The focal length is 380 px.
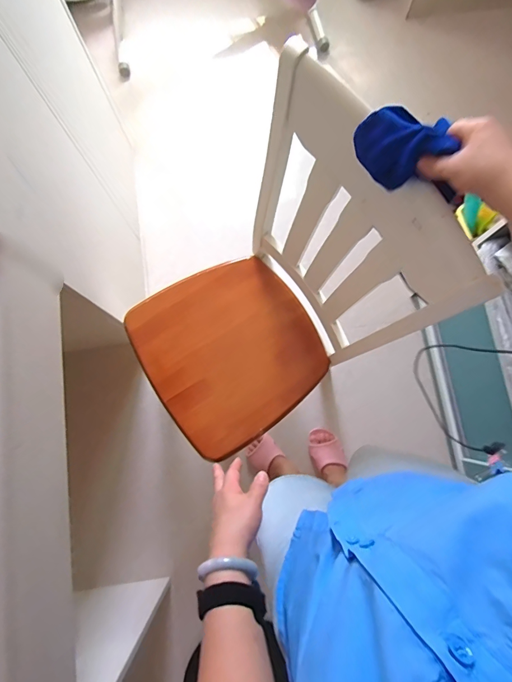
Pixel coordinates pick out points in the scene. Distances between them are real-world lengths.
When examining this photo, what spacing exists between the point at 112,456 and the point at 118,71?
1.358 meters

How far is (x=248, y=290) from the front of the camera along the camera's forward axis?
883 millimetres

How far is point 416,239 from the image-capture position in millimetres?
517

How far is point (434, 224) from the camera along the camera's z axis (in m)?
0.479

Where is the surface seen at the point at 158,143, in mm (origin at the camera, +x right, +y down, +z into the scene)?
(-376, -762, 1444)

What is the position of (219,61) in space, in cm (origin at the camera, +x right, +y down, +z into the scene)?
(-14.2, -109.7, 147.5)

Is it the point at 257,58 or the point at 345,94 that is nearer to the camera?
the point at 345,94

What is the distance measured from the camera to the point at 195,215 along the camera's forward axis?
134.9 cm

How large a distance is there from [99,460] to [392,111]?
1.117m

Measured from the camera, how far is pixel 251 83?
1458 millimetres

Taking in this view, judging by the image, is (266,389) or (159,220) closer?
(266,389)

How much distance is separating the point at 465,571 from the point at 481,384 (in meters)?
1.090

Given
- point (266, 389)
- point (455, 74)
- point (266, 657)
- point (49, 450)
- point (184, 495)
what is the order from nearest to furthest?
point (266, 657) < point (49, 450) < point (266, 389) < point (184, 495) < point (455, 74)

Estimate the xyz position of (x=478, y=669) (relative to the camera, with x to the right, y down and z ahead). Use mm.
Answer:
(97, 144, 164)

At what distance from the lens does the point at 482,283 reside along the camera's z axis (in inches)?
18.43

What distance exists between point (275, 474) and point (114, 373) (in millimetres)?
572

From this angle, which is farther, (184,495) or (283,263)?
(184,495)

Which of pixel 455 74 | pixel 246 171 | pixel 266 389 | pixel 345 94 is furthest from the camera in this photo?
pixel 455 74

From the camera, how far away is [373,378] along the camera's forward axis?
116.9 centimetres

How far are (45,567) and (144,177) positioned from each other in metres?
1.231

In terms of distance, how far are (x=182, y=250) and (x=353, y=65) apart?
98.3cm

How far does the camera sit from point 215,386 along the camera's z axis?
32.93 inches

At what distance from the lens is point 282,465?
3.701 feet
